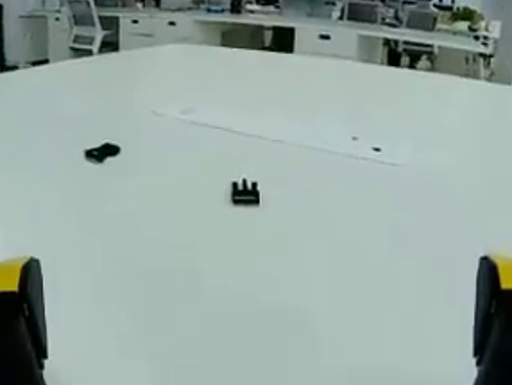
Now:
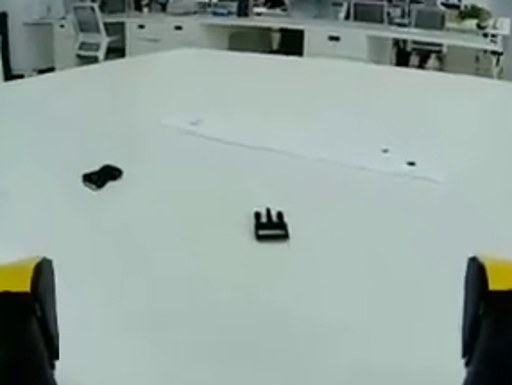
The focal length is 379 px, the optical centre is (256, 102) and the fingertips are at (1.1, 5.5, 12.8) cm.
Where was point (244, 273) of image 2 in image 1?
[232, 256]
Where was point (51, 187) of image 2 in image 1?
[52, 163]
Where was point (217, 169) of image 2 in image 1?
[206, 151]
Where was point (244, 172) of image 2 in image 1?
[230, 155]
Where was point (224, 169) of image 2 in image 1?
[212, 151]
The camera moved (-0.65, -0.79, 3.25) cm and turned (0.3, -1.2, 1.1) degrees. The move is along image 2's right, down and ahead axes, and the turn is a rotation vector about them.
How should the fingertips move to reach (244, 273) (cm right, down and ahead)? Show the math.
Match in image 1: (232, 256)
Lens distortion: too large to triangulate
Depth by eye: about 18.0 cm
Right of the camera: about -0.6 cm
Down from the camera: about 8.8 cm
Offset = (right, down, depth) - fingertips = (-0.6, 8.8, 18.0) - (1.1, 5.5, 12.8) = (-1.7, 3.3, 5.2) cm
Would the fingertips close on that exact spot? no
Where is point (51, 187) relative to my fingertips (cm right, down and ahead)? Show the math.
Match in image 1: (52, 163)
Lens distortion: too large to triangulate
Depth by eye: about 25.4 cm
Right of the camera: about -15.8 cm
Down from the camera: about 6.5 cm
Offset = (right, down, depth) - fingertips = (-15.8, 6.5, 25.4) - (1.1, 5.5, 12.8) = (-16.9, 1.0, 12.6) cm
Would the fingertips close on that exact spot? no
